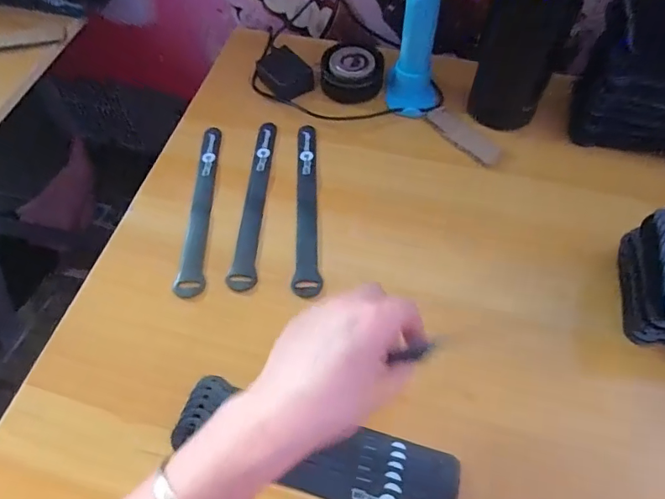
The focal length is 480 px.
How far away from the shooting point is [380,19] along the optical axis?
62.8cm

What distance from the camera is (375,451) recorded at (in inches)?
13.45

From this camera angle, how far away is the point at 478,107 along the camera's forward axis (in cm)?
54.2

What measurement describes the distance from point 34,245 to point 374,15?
2.422 ft

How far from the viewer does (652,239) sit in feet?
1.21

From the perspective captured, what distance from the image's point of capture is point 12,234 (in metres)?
0.84

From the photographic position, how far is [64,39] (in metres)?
0.60

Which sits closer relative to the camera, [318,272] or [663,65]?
[318,272]

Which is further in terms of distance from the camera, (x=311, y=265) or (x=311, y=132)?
(x=311, y=132)

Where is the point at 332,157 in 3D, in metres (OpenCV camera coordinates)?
(-0.001, -0.097, 0.507)

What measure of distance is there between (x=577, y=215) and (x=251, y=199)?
0.32 meters

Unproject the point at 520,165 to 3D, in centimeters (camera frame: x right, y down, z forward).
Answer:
(19.6, -8.7, 51.1)

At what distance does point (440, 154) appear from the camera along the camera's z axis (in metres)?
0.52

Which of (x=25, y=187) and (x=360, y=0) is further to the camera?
(x=25, y=187)

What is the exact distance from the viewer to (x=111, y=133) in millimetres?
994

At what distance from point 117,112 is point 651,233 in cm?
96.9

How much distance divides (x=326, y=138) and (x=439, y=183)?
13.1 centimetres

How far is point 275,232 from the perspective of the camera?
1.486 ft

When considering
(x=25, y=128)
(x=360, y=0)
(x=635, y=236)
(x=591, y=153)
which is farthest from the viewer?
(x=25, y=128)

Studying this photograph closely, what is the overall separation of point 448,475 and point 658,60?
430mm

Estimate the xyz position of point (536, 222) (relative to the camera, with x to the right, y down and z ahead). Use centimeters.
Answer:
(20.0, -2.7, 47.9)

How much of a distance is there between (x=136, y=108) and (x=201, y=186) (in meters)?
0.67

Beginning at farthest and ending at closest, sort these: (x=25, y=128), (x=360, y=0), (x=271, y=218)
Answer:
1. (x=25, y=128)
2. (x=360, y=0)
3. (x=271, y=218)
